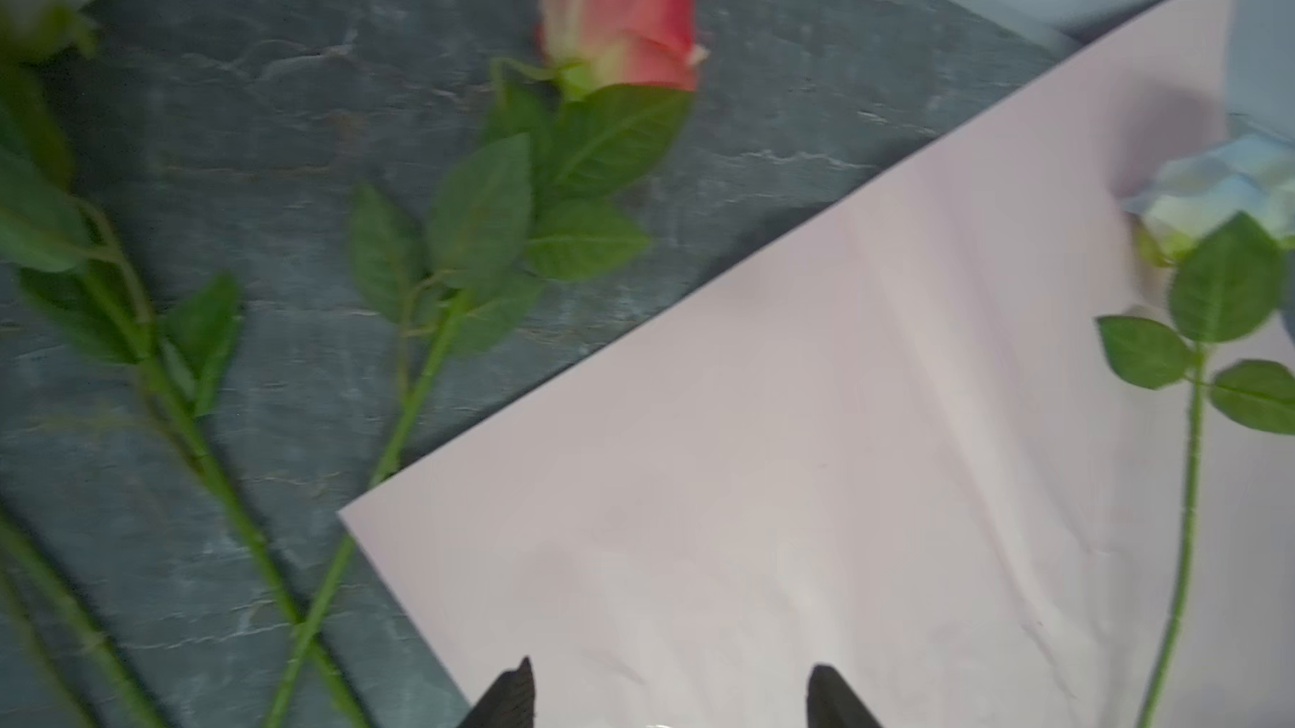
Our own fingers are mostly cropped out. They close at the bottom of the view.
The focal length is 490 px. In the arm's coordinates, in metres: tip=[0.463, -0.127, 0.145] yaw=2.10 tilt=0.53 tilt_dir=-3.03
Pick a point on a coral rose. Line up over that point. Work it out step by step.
Coral rose: pixel (618, 45)
Going straight down, the gripper lands at: (586, 549)
Error right in the image ≈ 0.007 m
Error up in the image ≈ 0.184 m
Image right, in the arm's axes = (cos(yaw), sin(yaw)) = (cos(2.10), sin(2.10)) = (-0.505, 0.863)
Image up, in the arm's axes = (-sin(yaw), cos(yaw)) = (-0.863, -0.505)
Move = error right * image right + error up * image up = 0.007 * (-0.505, 0.863) + 0.184 * (-0.863, -0.505) = (-0.162, -0.087) m
New position = tip + move = (0.463, -0.127) + (-0.162, -0.087) = (0.301, -0.214) m
Distance to move = sqrt((-0.162)^2 + (-0.087)^2) = 0.184 m
Already lined up (within 0.02 m)? 0.184 >= 0.02, so no
